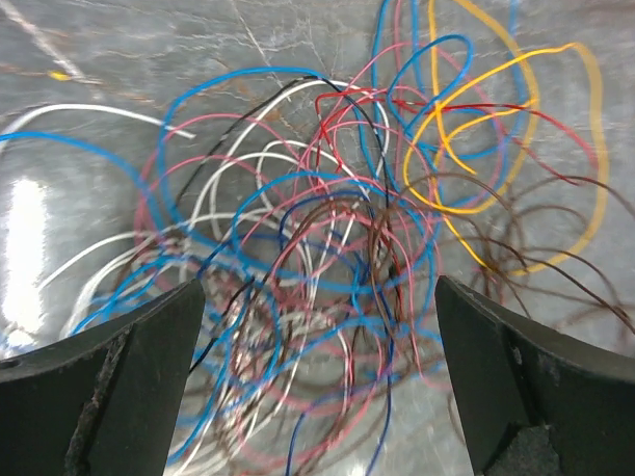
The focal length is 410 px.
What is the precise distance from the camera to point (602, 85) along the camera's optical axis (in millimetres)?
309

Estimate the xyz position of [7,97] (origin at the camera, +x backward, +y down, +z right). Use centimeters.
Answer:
(-16.7, -5.8, -12.7)

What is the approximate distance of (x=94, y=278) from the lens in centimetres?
18.5

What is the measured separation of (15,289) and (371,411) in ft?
0.661

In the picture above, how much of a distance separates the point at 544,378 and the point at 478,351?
0.031m

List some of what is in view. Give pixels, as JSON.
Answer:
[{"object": "wires", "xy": [317, 259]}]

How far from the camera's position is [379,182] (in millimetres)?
238

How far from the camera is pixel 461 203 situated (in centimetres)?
26.6

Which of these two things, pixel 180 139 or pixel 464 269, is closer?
pixel 180 139

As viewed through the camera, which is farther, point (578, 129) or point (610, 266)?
point (610, 266)

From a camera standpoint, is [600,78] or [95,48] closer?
[95,48]

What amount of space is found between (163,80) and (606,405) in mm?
199

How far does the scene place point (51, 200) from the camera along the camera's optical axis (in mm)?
176

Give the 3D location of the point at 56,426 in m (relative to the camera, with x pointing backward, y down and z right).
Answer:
(-0.068, 0.032, -0.044)

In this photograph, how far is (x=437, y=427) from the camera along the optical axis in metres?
0.278

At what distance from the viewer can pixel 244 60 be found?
202mm

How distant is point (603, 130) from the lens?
0.315 metres

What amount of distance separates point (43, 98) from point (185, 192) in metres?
0.069
